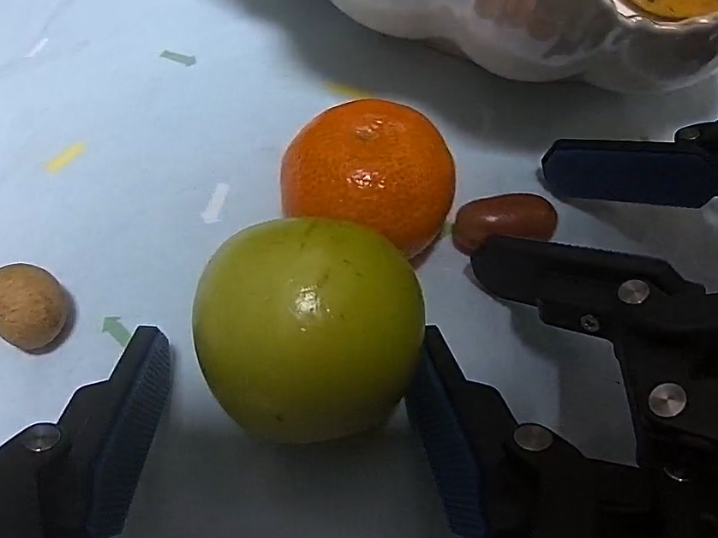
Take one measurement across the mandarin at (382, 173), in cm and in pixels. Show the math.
True size ≈ 4.4 cm
Edges: (291, 142), (453, 198)
Size in the image = √((453 - 291)² + (198 - 142)²) = 171 px
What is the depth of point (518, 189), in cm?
15.6
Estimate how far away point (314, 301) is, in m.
0.09
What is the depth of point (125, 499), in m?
0.08
